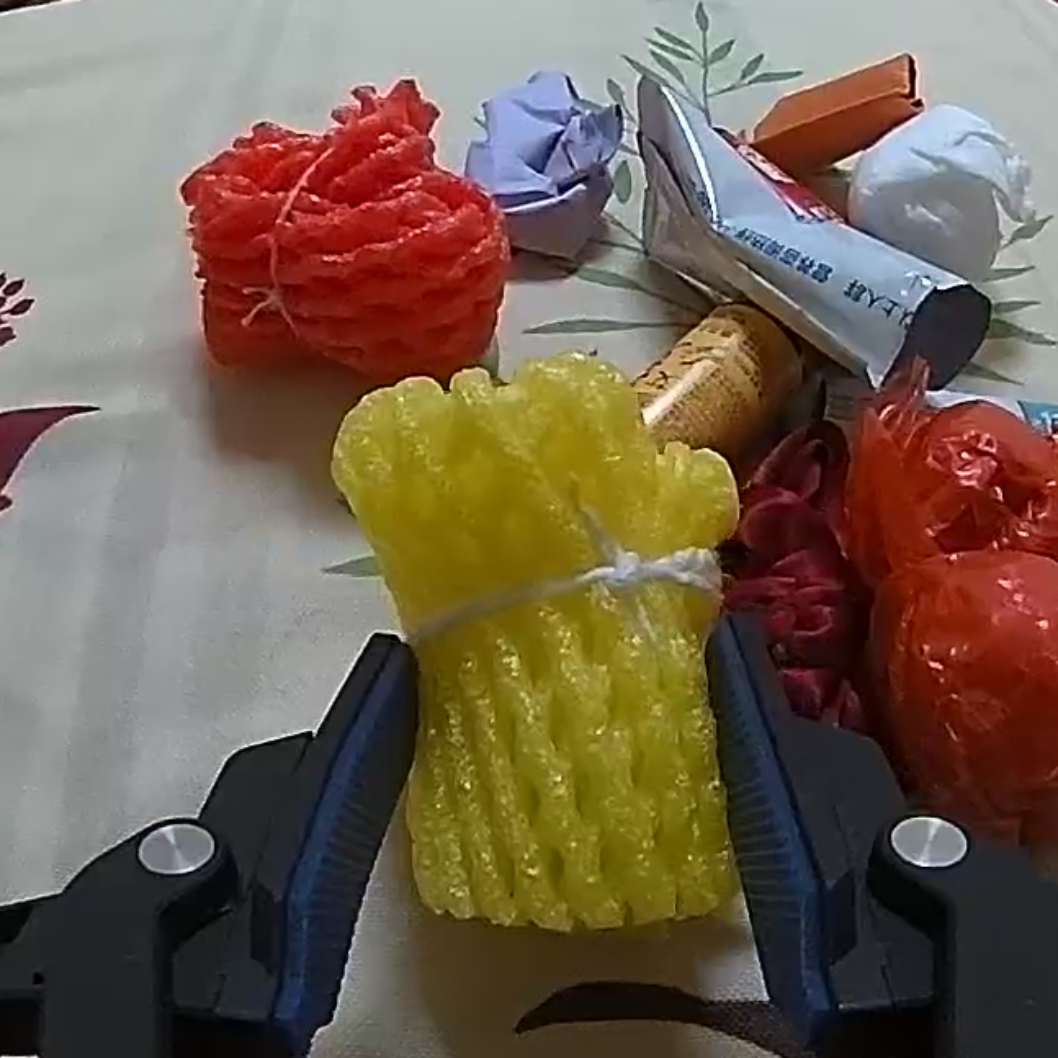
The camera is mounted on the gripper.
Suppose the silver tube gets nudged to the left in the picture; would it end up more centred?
yes
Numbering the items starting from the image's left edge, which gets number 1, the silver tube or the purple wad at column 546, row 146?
the purple wad
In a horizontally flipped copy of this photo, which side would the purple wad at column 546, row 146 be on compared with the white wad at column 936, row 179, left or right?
right
